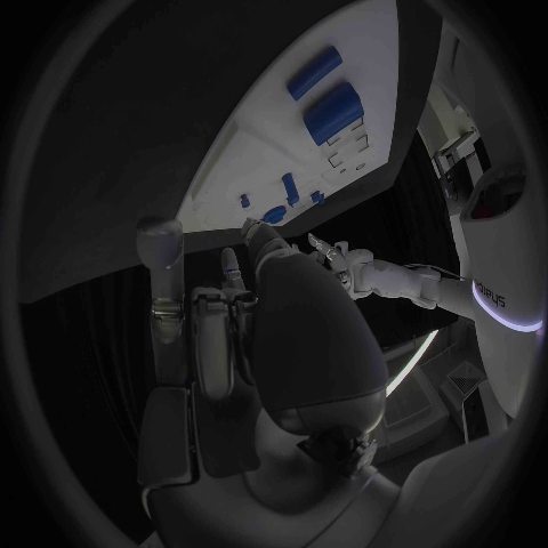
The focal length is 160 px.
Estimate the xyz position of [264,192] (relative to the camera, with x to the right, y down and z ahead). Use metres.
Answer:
(-0.010, -0.112, 0.252)

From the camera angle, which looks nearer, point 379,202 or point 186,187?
point 186,187

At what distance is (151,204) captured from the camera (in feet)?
0.59

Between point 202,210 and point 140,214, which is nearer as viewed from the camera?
point 140,214

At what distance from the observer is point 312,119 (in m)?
0.13

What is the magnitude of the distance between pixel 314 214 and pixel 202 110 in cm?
52.5

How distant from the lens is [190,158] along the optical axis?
150 millimetres

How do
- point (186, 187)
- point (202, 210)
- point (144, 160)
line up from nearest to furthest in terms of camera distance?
point (144, 160)
point (186, 187)
point (202, 210)

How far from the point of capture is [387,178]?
1.430 ft

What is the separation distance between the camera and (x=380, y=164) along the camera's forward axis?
0.981ft

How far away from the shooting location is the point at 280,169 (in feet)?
0.68

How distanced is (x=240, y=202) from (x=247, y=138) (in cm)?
12.0

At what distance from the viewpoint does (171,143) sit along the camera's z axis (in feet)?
0.40

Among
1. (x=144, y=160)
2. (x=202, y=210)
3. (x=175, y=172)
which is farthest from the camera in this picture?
(x=202, y=210)

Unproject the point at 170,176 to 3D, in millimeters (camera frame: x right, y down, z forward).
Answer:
(-127, -100, 158)

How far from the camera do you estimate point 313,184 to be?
1.017 feet

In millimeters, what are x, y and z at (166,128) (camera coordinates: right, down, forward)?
(-101, -113, 104)

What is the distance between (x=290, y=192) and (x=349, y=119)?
121 millimetres

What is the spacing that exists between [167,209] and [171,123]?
13.0 centimetres

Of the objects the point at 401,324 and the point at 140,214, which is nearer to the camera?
the point at 140,214

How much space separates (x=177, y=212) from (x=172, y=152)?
0.11 meters

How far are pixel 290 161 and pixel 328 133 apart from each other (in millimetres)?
72

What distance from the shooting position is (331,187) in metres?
0.36
